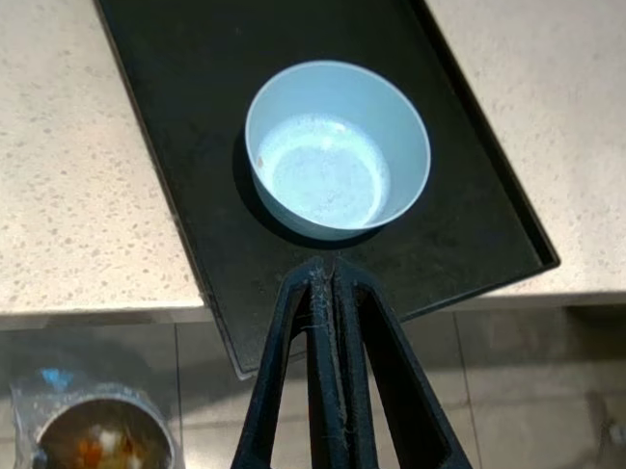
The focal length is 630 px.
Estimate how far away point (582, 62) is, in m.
0.528
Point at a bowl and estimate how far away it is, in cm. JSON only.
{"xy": [336, 135], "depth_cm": 44.4}
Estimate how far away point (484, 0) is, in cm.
52.5
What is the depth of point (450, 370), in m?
1.309
